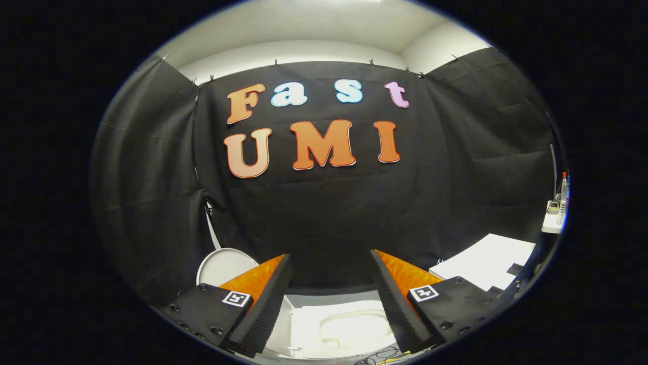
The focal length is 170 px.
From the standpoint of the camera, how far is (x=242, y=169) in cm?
100.9

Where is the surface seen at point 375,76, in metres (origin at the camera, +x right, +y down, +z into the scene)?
(0.390, -1.089, 1.044)

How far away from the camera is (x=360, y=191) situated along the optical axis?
111.0 centimetres

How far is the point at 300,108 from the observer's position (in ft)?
3.27

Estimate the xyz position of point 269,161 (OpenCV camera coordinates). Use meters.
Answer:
(-0.391, -0.207, 1.019)

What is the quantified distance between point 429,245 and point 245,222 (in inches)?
61.25

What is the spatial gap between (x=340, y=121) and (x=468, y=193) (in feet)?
4.09

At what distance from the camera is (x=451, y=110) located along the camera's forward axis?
1.02 m

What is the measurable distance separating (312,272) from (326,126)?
1.27 meters

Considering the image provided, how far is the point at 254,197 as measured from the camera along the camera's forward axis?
107.0cm

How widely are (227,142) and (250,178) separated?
0.35m

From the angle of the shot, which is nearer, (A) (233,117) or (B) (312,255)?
(A) (233,117)

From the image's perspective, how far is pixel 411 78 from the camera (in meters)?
1.10

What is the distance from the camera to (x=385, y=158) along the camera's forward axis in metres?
1.10

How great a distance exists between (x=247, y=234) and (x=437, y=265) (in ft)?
4.20

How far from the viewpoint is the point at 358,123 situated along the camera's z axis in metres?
1.05

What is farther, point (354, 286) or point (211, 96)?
point (354, 286)

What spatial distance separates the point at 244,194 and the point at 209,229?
19.48 inches

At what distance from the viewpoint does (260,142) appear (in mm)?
984

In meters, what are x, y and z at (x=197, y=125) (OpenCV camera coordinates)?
(-0.950, -0.520, 0.819)

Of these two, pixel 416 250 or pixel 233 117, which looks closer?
pixel 233 117
